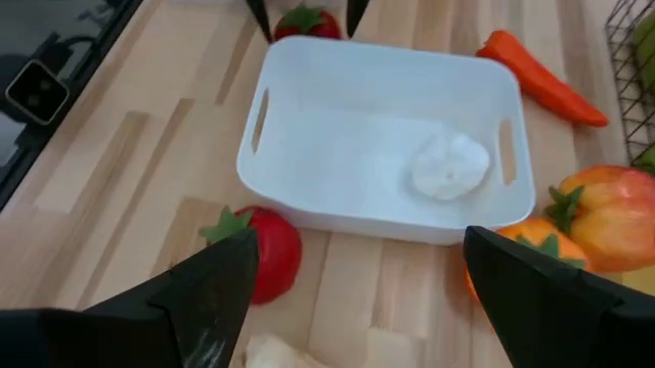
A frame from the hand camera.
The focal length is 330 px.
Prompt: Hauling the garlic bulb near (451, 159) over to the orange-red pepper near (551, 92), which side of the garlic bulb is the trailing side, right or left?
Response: left

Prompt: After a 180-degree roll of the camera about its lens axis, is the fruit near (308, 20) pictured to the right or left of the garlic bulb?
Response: right

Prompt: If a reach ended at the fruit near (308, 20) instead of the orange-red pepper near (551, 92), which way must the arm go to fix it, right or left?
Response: right

